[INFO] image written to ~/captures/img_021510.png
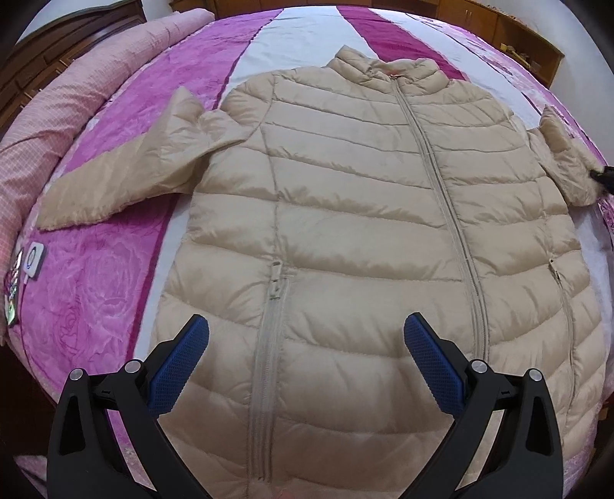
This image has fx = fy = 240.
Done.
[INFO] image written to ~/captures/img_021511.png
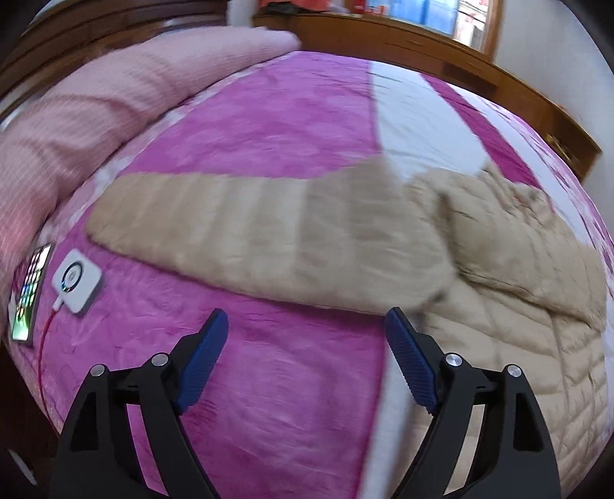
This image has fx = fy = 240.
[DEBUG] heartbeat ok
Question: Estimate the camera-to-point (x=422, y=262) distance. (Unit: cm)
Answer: 16.5

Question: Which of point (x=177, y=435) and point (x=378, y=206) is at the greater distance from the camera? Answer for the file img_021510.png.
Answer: point (x=378, y=206)

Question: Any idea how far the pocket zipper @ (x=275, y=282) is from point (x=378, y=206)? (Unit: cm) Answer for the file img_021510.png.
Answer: 9.2

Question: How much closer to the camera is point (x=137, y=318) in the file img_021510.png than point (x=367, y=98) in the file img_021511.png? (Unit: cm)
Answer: 34.3

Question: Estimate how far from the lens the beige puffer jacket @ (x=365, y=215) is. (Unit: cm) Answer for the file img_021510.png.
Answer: 16.5

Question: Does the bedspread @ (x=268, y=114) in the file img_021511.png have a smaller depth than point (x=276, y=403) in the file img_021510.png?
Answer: Nope.

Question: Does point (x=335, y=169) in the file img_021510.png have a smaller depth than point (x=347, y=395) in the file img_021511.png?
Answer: Nope.

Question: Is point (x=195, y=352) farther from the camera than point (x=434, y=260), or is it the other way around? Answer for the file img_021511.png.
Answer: point (x=434, y=260)

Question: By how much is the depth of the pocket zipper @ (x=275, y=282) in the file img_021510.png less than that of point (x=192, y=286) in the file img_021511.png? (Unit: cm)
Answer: 4.8

